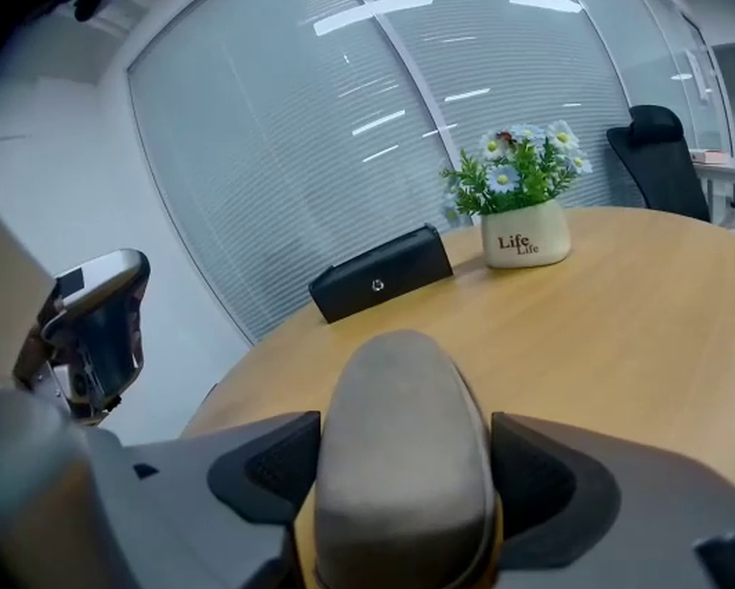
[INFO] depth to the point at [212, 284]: 82.9 cm.
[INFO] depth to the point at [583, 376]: 8.0 cm.
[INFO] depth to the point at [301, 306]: 85.6 cm.
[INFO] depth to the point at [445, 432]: 6.7 cm.
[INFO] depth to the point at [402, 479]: 5.6 cm.
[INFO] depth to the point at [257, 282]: 82.4 cm.
